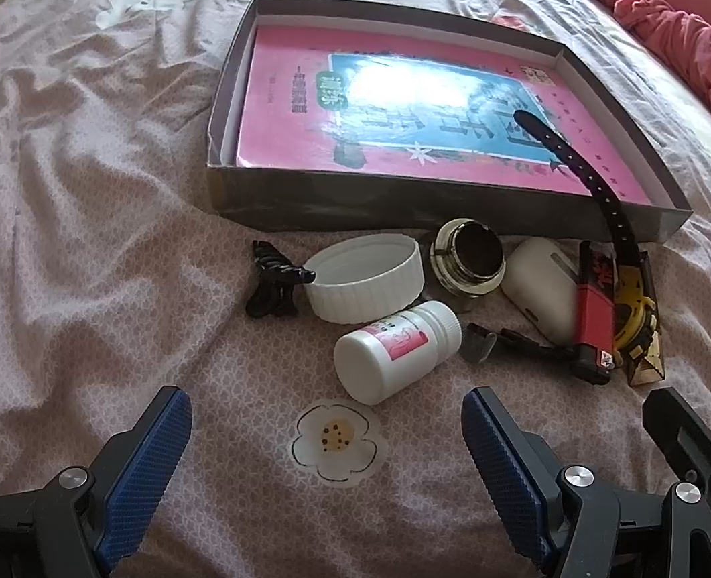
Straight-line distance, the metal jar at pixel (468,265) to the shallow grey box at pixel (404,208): 0.04 meters.
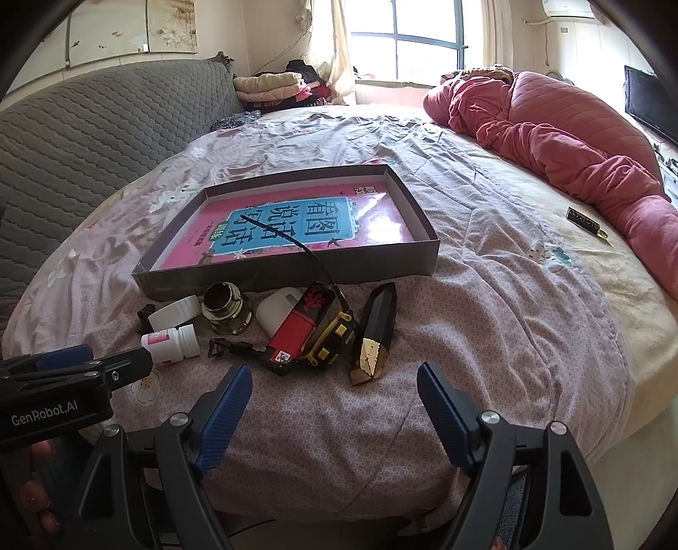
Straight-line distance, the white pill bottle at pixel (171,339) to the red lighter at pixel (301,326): 0.10 meters.
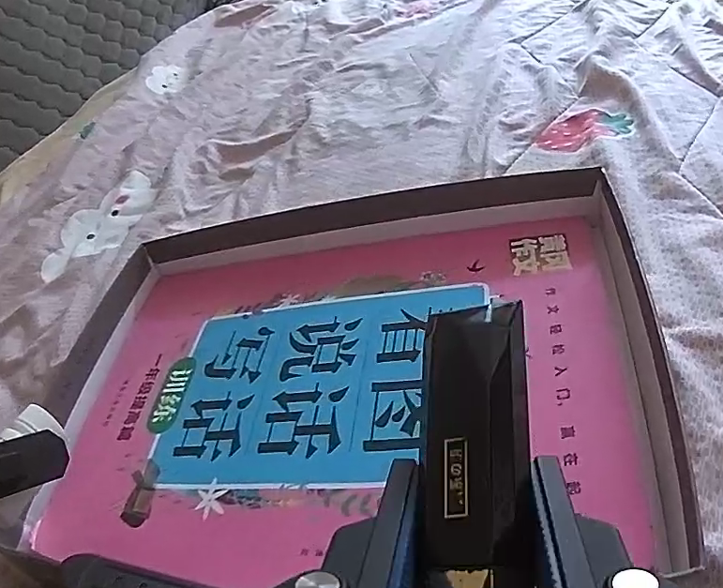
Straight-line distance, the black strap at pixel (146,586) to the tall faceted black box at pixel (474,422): 0.11 meters.
